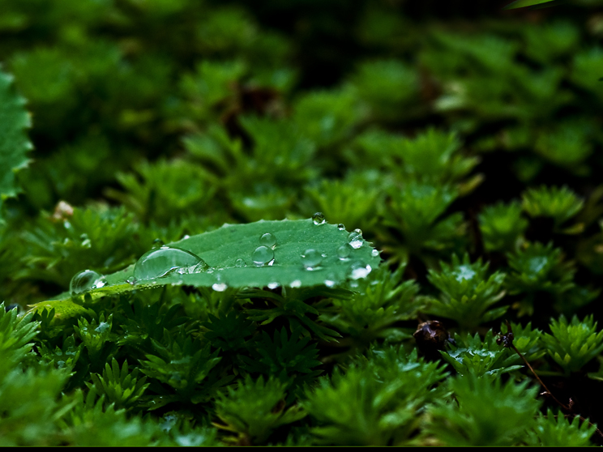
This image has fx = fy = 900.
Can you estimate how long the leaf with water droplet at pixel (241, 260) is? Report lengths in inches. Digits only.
2

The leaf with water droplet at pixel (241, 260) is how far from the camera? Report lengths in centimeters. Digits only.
13

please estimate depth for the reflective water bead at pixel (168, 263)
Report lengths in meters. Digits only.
0.14

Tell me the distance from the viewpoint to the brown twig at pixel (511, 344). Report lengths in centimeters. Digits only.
14

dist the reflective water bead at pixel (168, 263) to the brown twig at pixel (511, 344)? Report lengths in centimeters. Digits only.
5

